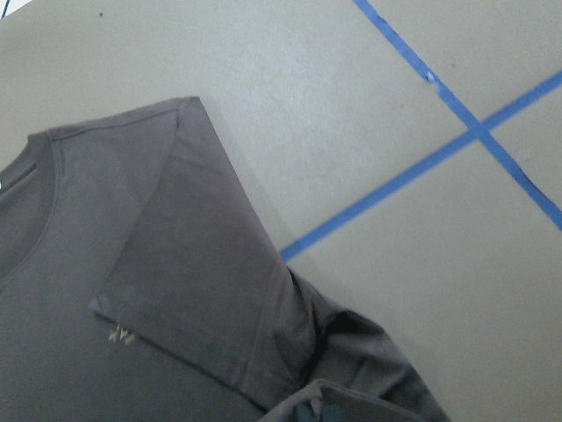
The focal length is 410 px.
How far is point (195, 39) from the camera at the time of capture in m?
0.40

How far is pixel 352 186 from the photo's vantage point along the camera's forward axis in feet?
1.04

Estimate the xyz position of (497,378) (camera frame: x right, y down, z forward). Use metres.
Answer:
(0.138, 0.108, 0.259)

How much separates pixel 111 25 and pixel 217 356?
1.147ft

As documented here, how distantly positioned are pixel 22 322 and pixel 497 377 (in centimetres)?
35.8

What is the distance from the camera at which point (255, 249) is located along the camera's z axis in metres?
0.31

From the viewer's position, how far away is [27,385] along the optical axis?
312 millimetres

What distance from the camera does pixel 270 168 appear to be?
0.34 m

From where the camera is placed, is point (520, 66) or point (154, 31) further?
point (154, 31)

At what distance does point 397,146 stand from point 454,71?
3.20 inches

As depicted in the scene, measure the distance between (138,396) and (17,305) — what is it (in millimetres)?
135

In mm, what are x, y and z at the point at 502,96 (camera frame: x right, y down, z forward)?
(173, -89, 319)

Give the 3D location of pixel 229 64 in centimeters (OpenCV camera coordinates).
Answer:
(-4.9, -13.5, 37.8)

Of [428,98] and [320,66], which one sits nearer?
[428,98]

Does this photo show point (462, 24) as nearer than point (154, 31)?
Yes

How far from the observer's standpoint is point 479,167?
11.99 inches

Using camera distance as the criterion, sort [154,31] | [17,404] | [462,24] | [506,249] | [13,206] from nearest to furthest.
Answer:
1. [506,249]
2. [17,404]
3. [462,24]
4. [13,206]
5. [154,31]

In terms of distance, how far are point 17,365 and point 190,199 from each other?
18.9 centimetres

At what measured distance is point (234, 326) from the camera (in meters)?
0.29

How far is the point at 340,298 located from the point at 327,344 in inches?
1.32

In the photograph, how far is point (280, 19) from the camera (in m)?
0.38

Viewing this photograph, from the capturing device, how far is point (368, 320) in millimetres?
274

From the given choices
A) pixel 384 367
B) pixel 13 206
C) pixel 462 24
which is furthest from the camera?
pixel 13 206
